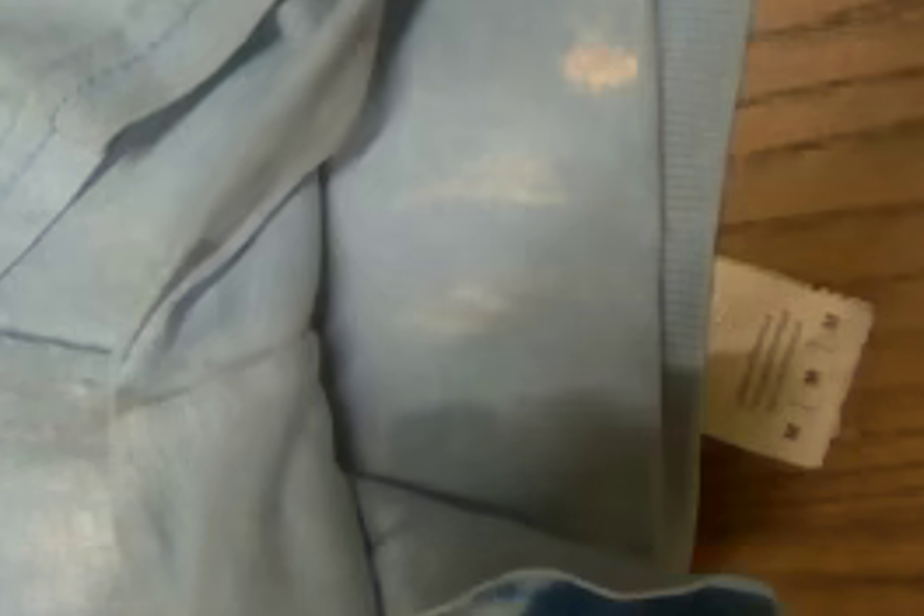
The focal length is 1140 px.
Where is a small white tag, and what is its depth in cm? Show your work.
Position in the image: (789, 330)
Endpoints: (745, 445), (797, 282)
Size in the image = √((797 − 745)² + (445 − 282)²) = 171 px
Actual size ≈ 2.6 cm
Distance = focal length × actual size ÷ size in the image = 1140 × 2.6 ÷ 171 = 17.3 cm
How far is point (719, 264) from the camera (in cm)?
17.2
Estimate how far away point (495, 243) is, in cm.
17.2
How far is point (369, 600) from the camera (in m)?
0.156
